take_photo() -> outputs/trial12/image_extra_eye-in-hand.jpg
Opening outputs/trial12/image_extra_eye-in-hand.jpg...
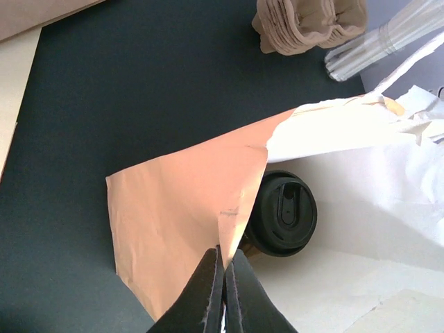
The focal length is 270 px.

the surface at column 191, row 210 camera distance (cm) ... 12
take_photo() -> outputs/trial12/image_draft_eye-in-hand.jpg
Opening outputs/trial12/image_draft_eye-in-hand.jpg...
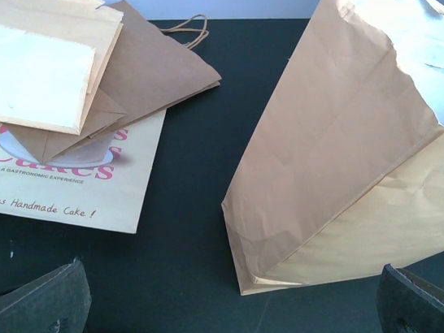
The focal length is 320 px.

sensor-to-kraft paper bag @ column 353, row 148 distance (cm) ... 17
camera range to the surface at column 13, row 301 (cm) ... 7
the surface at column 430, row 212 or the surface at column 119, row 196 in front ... surface at column 430, row 212
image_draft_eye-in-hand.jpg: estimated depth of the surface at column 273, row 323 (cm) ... 32
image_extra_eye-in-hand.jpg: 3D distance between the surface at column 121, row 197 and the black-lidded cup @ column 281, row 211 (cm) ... 15
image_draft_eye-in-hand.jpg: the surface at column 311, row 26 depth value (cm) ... 19
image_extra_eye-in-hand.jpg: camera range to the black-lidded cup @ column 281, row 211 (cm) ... 26
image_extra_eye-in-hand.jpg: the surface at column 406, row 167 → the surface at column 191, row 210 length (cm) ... 20
